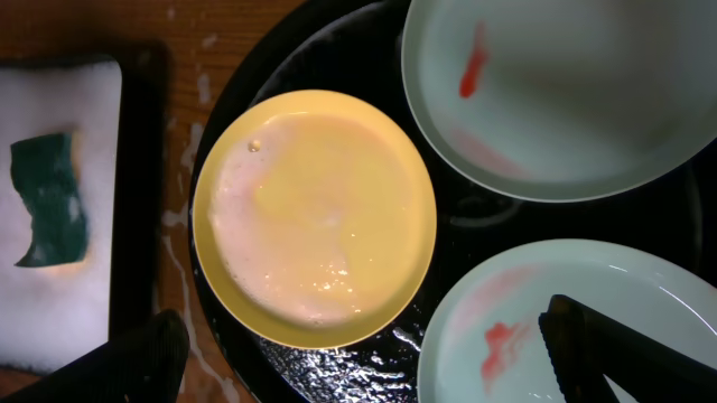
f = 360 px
### does the spot at pixel 574,269 sit closer to the lens than the spot at pixel 365,243 does
A: No B: Yes
B

### What's the depth to the spot at pixel 452,170?
A: 41.7 cm B: 24.9 cm
B

### how much further is the spot at pixel 105,16 than the spot at pixel 638,148 from the cam
A: 8.7 cm B: 13.2 cm
B

### Find the distance between the spot at pixel 463,378 and the camera.
A: 24.0 cm B: 16.4 cm C: 11.1 cm D: 7.6 cm
A

### Guess how far the spot at pixel 325,254 is from the lens.
A: 13.6 cm B: 3.4 cm C: 27.2 cm D: 6.8 cm
C

### Give the 3D distance separating the spot at pixel 105,16 and the spot at pixel 325,254.
A: 8.2 cm B: 30.8 cm C: 15.9 cm
B

